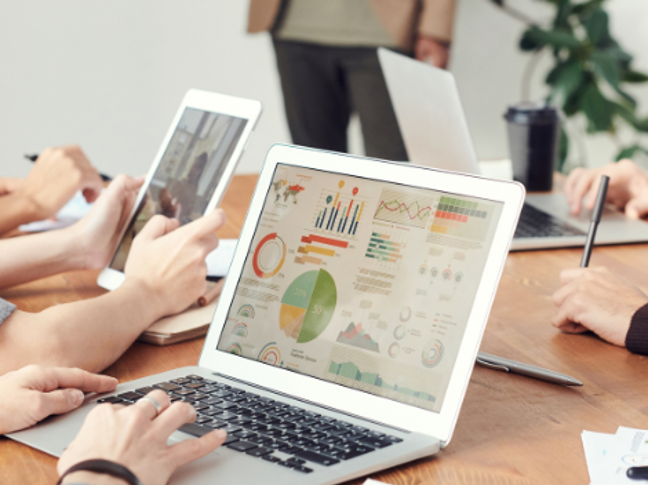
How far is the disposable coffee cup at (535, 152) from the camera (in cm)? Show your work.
Opposite edges: (530, 102), (530, 191)
Physical span ~ 18.9 cm
Span in the image = 191 - 102 = 89 px
Focal length ~ 760 px
Distance from the camera = focal length * physical span / span in the image = 760 * 18.9 / 89 = 161.4 cm
